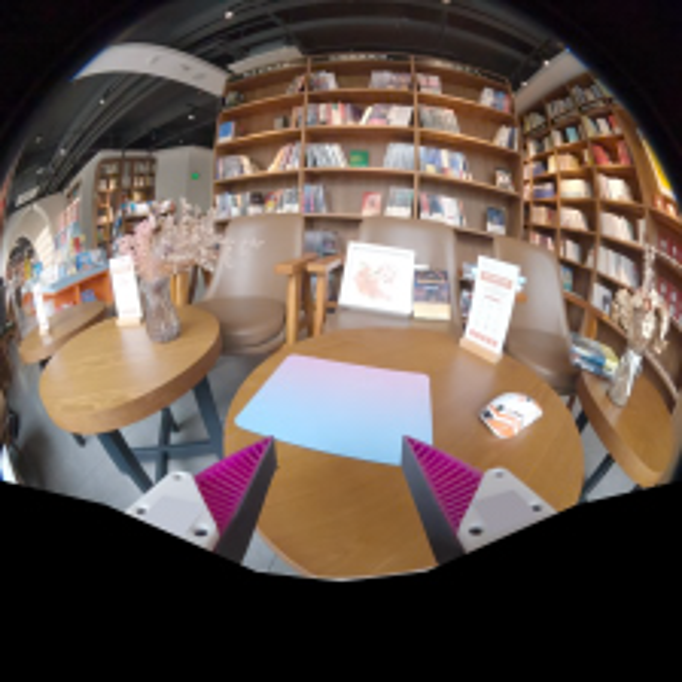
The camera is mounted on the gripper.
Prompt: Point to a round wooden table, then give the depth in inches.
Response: <360, 503>, 9.3 inches

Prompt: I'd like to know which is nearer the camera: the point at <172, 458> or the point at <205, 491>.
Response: point at <205, 491>

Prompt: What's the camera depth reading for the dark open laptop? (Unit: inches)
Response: not in view

